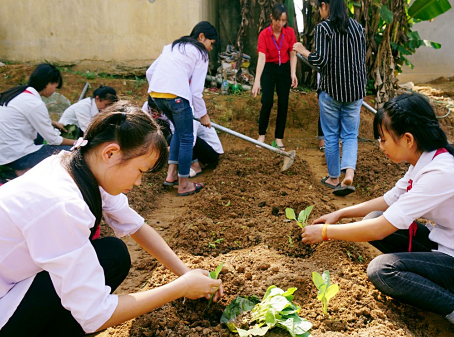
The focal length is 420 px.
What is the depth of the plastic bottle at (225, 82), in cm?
662.9
